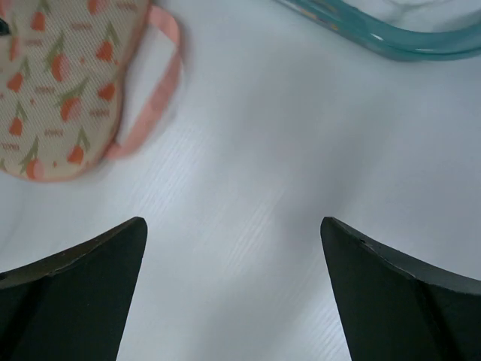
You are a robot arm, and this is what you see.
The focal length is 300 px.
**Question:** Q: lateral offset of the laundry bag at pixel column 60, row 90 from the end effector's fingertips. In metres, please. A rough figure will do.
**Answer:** Best guess: 0.21 m to the left.

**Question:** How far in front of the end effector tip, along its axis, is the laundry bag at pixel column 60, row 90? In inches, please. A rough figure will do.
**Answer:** The laundry bag at pixel column 60, row 90 is 9 in ahead.

